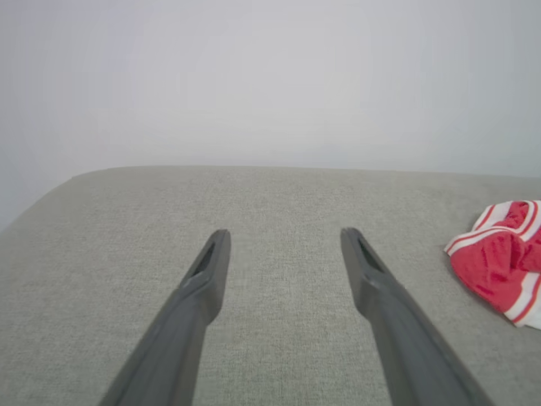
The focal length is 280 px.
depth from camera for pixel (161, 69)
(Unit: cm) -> 50.3
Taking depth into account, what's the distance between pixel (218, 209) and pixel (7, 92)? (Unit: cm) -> 52.5
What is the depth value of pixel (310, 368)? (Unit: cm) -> 19.4
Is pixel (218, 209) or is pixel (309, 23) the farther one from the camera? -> pixel (309, 23)
